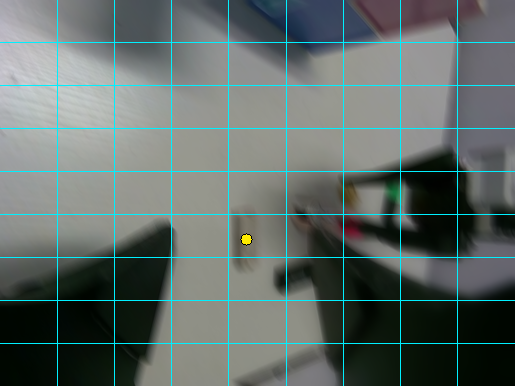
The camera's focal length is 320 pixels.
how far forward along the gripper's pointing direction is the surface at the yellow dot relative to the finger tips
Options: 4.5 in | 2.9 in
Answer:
2.9 in
